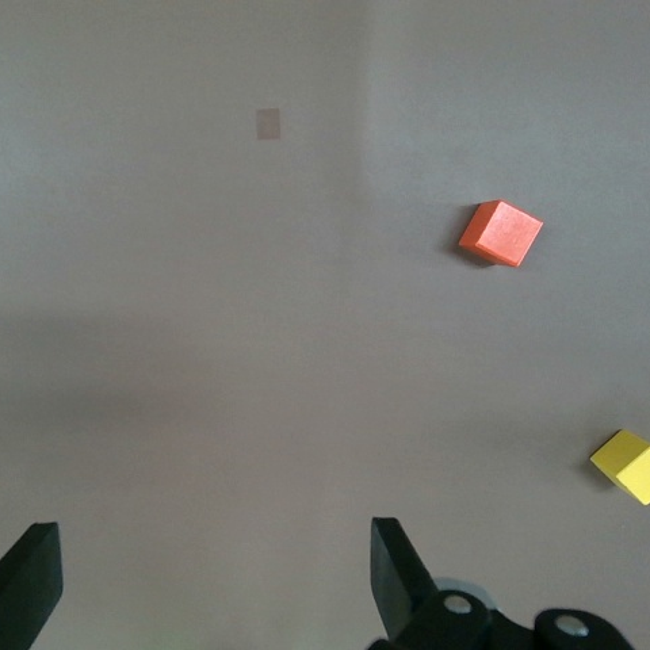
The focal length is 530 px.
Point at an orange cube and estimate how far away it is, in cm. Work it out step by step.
Position in the image: (501, 230)
Endpoints: (473, 218), (529, 248)
Size in the image = sqrt((529 - 473)**2 + (248 - 218)**2) = 64 px
Real size ~ 6.1 cm
Depth = focal length * real size / size in the image = 530 * 6.1 / 64 = 50.5 cm
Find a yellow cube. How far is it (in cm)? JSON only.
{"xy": [629, 459], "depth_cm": 55.0}
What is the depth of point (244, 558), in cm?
62.4
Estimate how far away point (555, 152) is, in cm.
53.4
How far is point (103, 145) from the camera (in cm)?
54.2
